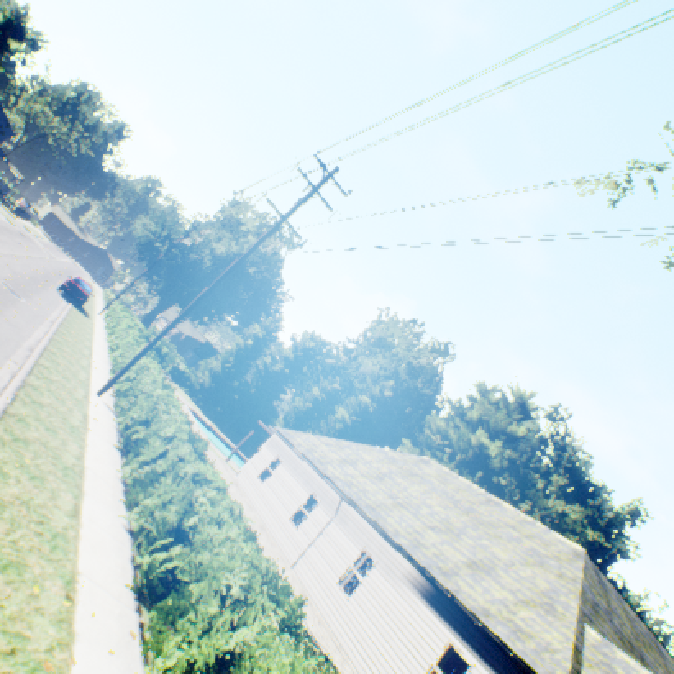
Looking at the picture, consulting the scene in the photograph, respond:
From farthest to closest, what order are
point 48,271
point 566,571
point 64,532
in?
point 48,271 → point 566,571 → point 64,532

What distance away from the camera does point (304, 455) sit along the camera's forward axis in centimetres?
2616

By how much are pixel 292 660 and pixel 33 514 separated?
438 cm

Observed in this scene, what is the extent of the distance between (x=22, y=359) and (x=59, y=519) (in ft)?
24.8

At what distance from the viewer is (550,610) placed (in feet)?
50.7

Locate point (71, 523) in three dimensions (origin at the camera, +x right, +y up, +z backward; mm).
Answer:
(-4095, -2847, -8158)

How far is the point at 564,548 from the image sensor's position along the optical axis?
19.7 metres

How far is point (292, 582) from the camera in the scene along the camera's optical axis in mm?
18940

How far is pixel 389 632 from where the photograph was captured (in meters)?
16.3

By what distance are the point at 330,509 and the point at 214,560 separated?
15.6 metres

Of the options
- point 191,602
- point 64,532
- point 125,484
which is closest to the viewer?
point 191,602

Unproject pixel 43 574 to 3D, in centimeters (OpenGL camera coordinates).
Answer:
(-356, -285, -645)

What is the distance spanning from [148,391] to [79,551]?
30.5 ft

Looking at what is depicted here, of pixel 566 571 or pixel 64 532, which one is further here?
pixel 566 571

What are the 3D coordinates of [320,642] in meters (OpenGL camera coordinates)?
(-0.50, -8.50, -15.37)

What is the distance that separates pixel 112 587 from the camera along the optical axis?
25.0 feet

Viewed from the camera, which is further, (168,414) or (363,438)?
(363,438)

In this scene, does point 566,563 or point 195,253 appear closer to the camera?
point 566,563

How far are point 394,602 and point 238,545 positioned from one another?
11.4 meters

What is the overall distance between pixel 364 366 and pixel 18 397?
2222 inches

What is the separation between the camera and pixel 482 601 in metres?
15.4

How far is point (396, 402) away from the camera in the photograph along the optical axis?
236ft

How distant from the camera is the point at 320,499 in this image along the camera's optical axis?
23.2m
